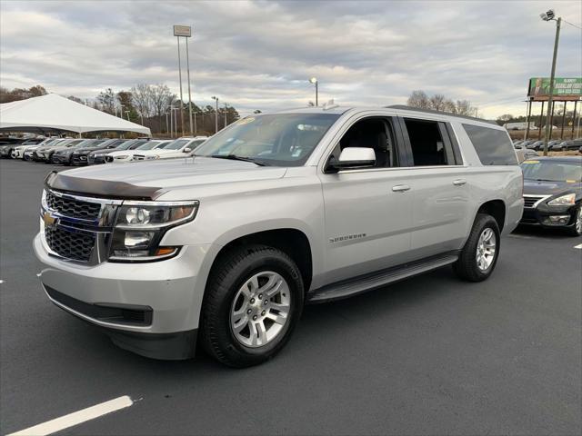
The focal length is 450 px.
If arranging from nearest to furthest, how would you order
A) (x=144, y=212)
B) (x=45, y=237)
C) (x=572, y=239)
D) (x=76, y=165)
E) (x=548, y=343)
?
(x=144, y=212)
(x=45, y=237)
(x=548, y=343)
(x=572, y=239)
(x=76, y=165)

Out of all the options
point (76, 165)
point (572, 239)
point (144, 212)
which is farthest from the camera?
point (76, 165)

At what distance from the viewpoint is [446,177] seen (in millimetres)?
4746

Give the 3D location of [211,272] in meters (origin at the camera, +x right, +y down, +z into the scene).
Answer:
(-0.53, 0.36, 3.02)

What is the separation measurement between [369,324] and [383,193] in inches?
48.1

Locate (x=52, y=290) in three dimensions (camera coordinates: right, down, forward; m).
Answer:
(-1.65, 0.50, 3.15)

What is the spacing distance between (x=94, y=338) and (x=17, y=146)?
4002 cm

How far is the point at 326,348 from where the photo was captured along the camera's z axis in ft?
12.1

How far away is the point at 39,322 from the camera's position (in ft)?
13.3

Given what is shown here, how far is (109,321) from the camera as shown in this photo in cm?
282

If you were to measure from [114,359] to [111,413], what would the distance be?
28.2 inches

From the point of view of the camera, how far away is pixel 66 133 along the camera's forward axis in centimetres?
6844

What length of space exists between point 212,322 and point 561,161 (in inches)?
382

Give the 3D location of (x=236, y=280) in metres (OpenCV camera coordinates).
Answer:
(-0.36, 0.42, 3.04)

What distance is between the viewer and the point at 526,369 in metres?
3.42

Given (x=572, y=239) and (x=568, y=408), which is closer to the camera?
(x=568, y=408)

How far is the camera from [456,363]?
3467 mm

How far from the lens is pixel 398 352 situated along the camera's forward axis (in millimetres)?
3629

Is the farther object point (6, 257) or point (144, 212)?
point (6, 257)

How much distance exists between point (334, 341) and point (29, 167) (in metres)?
28.5

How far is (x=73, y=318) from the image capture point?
411 cm

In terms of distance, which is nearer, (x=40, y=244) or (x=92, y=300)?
(x=92, y=300)

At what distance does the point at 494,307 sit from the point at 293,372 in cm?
256
